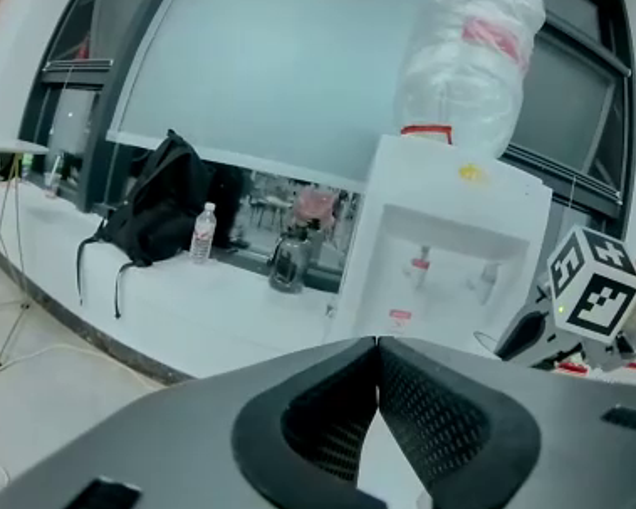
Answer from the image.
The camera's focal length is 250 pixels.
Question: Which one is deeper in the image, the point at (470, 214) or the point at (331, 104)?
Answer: the point at (331, 104)

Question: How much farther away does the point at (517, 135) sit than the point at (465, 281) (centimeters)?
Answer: about 46.2 cm

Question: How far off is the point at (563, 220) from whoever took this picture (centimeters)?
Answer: about 96.8 cm

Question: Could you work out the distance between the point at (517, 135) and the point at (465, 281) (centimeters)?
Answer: about 99.9 cm

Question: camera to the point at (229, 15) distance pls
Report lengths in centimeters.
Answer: about 88.5 cm

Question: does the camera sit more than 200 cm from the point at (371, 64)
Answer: no

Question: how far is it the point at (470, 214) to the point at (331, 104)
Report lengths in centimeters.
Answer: about 86.2 cm

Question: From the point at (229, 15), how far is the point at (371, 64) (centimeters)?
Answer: about 73.6 cm

